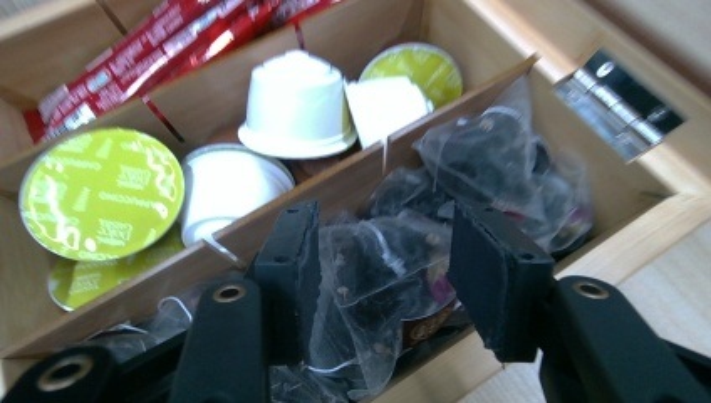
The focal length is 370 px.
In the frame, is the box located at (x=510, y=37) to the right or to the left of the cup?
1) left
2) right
2)
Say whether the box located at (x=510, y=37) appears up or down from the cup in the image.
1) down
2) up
2)
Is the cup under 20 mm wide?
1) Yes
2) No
2)
